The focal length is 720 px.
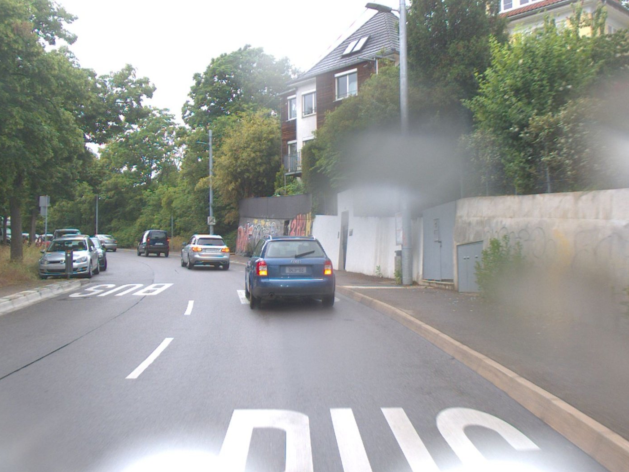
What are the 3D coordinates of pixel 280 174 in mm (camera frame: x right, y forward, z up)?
(-2216, 47358, 3850)

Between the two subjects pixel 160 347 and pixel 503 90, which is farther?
pixel 503 90

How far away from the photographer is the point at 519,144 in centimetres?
1348

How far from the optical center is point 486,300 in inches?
568

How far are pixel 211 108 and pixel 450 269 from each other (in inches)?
2094

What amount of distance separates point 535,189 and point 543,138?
44.1 inches

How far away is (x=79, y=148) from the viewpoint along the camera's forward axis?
24.7 metres

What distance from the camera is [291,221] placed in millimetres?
38458

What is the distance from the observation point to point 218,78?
211 feet

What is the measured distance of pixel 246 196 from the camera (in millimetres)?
48691

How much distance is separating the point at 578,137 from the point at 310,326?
5104 mm

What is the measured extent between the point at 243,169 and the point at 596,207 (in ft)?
127

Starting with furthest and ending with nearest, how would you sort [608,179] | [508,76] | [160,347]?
1. [508,76]
2. [608,179]
3. [160,347]

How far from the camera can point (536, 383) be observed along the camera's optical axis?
21.6ft

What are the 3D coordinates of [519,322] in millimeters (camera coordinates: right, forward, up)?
(3127, 11026, -1260)

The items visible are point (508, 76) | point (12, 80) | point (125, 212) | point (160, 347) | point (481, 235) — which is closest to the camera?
point (160, 347)

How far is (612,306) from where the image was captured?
391 inches

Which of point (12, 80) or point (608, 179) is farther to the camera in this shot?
point (12, 80)

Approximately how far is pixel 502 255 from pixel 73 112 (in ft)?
66.7

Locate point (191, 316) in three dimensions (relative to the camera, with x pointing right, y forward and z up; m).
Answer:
(-2.28, 13.43, -1.41)

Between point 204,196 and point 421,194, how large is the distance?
3694 centimetres

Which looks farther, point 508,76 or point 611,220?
point 508,76

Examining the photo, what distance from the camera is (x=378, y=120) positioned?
21160mm
